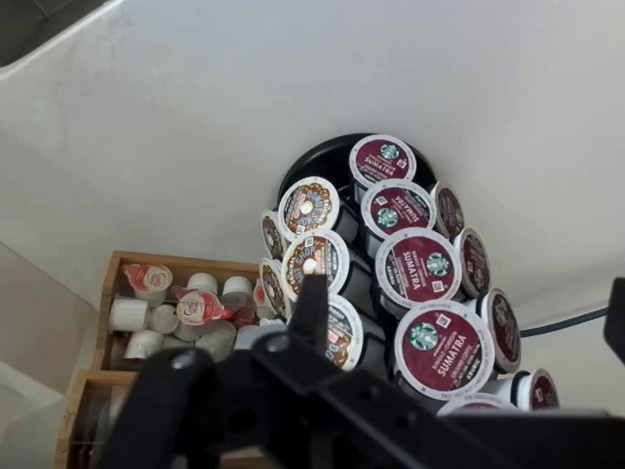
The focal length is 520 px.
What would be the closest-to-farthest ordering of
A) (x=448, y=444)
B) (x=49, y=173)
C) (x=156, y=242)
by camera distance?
1. (x=448, y=444)
2. (x=49, y=173)
3. (x=156, y=242)

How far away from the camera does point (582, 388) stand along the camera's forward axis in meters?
0.706

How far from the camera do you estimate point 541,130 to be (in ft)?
1.457

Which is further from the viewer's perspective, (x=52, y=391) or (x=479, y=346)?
(x=52, y=391)

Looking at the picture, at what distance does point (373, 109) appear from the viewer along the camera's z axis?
42.1cm

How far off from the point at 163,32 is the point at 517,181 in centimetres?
32.7

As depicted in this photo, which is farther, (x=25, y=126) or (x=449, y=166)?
(x=449, y=166)

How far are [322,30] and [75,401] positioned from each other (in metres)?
0.311

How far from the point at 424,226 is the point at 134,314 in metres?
0.278

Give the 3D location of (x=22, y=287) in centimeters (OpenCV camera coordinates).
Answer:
(-24.7, 4.5, 47.8)

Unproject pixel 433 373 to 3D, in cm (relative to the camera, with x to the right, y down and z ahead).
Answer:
(5.9, 6.7, 24.8)

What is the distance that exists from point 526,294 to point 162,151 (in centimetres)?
41.6

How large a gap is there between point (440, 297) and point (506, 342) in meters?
0.048

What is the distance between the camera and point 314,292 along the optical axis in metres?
0.144

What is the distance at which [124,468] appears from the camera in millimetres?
83

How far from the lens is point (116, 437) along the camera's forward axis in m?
0.090

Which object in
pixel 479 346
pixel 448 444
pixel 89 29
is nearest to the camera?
pixel 448 444

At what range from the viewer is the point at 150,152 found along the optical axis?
1.422ft

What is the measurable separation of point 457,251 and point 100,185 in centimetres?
29.8

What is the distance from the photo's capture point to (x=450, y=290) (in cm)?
29.0

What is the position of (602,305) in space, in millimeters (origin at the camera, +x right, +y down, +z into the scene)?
(352, 87, 600)

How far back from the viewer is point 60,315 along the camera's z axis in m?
0.500
